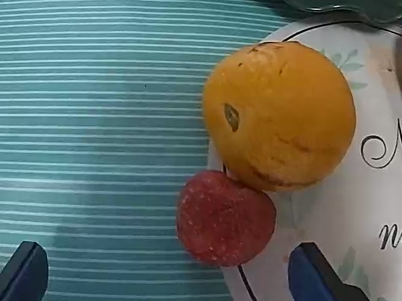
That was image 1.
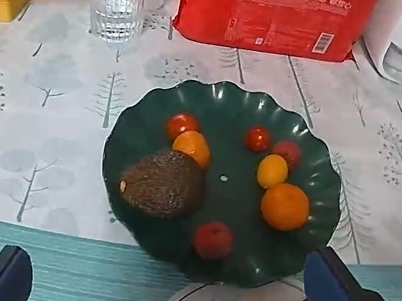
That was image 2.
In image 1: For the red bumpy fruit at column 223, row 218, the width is 32 mm.
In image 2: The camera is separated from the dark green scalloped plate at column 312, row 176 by 378 mm.
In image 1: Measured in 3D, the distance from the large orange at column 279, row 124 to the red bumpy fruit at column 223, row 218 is 33 mm.
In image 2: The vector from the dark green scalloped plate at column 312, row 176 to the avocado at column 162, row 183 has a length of 177 mm.
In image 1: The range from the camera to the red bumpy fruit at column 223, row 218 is 112 mm.
